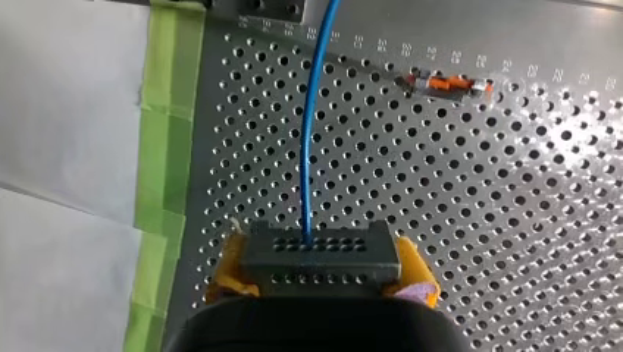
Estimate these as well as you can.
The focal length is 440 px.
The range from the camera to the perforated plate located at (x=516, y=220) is 38.2 centimeters.
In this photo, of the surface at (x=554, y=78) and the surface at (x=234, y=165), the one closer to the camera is the surface at (x=554, y=78).
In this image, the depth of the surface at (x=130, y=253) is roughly 44.6 centimeters.
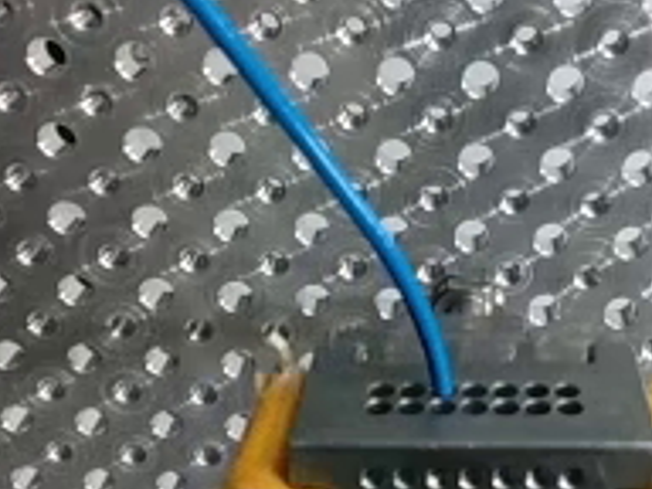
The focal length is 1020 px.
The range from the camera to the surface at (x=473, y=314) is 26.2 centimeters.
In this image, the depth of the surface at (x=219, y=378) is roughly 28.0 centimeters.
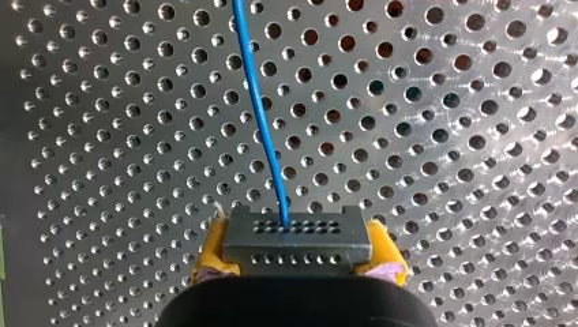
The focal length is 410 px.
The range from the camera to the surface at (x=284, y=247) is 11.1 centimeters.
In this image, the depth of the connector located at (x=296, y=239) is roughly 11.3 centimeters.
